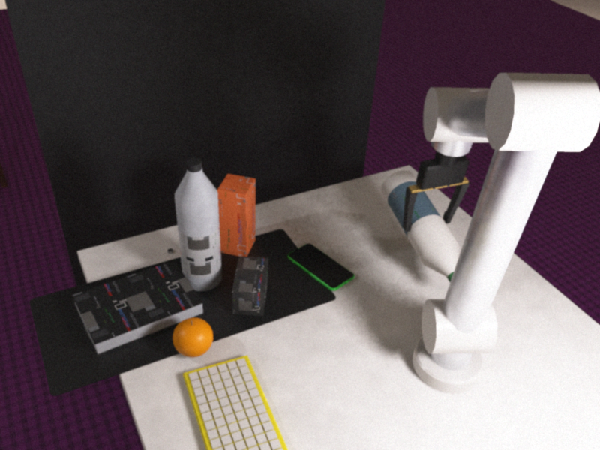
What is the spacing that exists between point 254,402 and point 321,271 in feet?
1.299

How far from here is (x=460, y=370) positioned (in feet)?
3.806

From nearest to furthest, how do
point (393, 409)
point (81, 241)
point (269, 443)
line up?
point (269, 443) < point (393, 409) < point (81, 241)

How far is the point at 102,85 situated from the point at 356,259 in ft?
2.495

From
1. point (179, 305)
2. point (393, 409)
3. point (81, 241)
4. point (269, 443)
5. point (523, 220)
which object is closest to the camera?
point (523, 220)

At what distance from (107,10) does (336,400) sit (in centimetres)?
101.0

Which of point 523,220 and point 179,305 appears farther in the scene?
point 179,305

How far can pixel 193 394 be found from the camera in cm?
111.6

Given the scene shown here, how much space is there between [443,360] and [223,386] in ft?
1.382

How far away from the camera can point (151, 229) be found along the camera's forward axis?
181.2cm

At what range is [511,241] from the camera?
0.930 metres

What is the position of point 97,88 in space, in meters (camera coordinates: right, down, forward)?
(-0.501, -0.337, 1.494)

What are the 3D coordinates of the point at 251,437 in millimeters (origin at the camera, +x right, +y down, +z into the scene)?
(-84, 369, 1047)

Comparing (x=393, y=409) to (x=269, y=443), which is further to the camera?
(x=393, y=409)

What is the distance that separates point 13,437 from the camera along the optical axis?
186.1cm

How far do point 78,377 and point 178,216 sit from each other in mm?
366

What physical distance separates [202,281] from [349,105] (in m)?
0.841

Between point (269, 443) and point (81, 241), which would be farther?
point (81, 241)

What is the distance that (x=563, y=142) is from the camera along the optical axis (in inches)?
30.85

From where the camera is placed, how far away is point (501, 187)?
0.864 meters

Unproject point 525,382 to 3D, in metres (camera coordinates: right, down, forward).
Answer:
(0.444, 0.310, 1.189)

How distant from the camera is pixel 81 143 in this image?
1.555 meters

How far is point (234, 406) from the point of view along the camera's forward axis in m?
1.096
